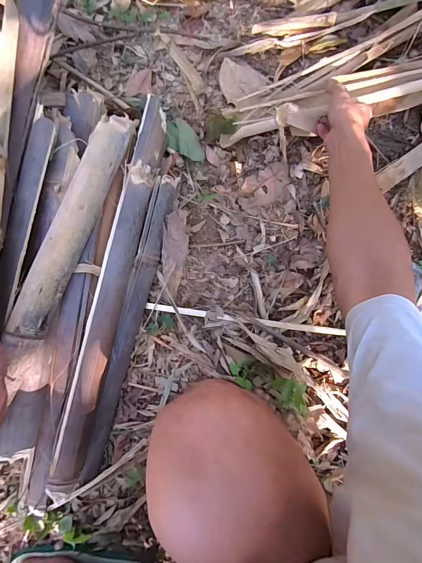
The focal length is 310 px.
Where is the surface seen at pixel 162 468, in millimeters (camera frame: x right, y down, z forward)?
(-34, 129, 222)

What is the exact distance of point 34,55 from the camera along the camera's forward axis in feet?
1.281

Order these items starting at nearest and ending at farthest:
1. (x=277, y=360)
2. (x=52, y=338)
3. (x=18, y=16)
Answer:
(x=18, y=16), (x=52, y=338), (x=277, y=360)

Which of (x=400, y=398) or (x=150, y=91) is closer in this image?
(x=400, y=398)

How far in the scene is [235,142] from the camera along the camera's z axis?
568 millimetres

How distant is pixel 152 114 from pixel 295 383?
0.482 metres

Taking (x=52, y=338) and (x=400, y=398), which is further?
(x=52, y=338)

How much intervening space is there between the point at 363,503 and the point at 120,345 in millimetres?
410

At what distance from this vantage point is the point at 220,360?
1.887 feet

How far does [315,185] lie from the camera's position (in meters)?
0.587

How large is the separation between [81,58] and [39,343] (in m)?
0.488

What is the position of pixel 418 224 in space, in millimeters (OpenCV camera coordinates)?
(394, -108, 590)

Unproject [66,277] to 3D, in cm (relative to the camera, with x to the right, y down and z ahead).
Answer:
(-21.0, -0.6, 46.1)

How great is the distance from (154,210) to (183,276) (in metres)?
0.125

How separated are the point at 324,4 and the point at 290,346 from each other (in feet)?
2.059

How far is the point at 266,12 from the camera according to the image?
57.5 centimetres

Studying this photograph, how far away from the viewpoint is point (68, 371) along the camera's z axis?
494mm

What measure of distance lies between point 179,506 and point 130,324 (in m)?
0.352

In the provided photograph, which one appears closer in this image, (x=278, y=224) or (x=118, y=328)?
(x=118, y=328)

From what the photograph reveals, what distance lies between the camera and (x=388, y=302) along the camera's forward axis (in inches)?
11.75

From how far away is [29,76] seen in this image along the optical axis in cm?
39.6

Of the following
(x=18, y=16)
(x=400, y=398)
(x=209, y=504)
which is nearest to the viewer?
(x=209, y=504)

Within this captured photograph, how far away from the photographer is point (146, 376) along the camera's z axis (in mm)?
578
